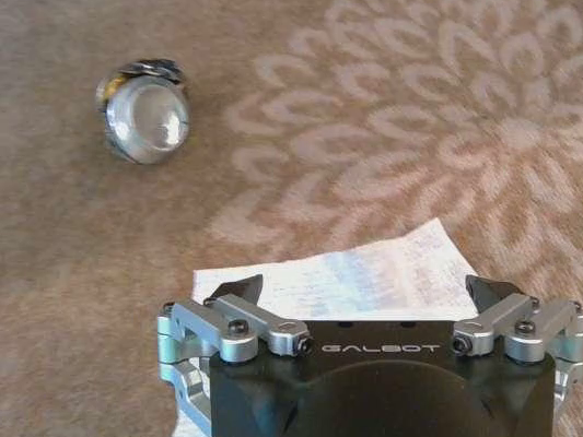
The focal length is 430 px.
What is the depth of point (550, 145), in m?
0.31
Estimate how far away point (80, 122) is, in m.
0.36
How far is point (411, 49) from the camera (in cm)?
37.2
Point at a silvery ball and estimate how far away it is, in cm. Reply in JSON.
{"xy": [146, 119], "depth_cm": 30.4}
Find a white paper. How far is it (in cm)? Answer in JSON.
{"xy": [350, 274], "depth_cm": 27.3}
